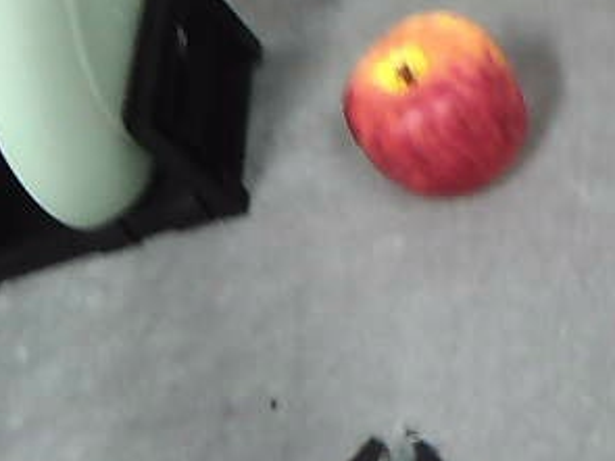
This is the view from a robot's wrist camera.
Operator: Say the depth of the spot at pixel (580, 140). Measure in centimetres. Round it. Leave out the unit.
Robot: 40
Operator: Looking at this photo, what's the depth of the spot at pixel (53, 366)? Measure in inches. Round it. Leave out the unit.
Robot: 20
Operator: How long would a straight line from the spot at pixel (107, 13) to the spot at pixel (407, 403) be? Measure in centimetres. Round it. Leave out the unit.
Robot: 22
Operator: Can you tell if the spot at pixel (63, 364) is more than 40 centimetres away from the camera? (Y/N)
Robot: Y
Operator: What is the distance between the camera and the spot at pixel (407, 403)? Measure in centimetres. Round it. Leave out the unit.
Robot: 38
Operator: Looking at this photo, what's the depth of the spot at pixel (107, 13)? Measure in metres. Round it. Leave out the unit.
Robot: 0.44
